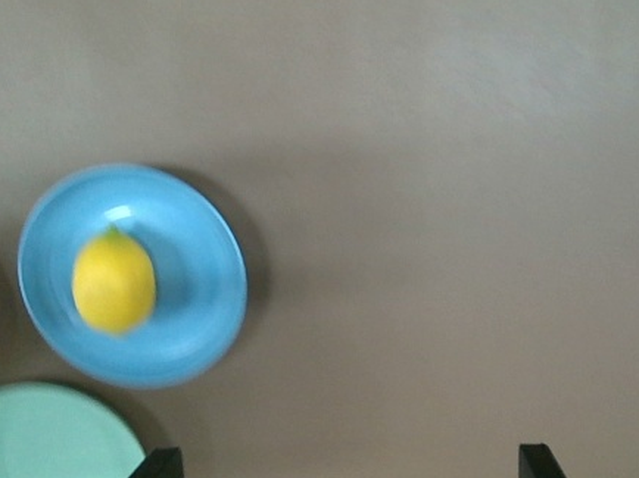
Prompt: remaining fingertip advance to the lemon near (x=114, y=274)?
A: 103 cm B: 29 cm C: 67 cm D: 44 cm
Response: B

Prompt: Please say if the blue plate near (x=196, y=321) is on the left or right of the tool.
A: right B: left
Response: B

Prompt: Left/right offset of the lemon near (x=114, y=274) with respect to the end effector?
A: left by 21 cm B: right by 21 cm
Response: A

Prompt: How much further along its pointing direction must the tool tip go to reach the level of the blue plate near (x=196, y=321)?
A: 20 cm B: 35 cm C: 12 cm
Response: B

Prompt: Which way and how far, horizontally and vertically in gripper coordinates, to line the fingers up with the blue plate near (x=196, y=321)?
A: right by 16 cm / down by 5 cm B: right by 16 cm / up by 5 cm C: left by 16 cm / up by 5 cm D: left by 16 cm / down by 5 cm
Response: D

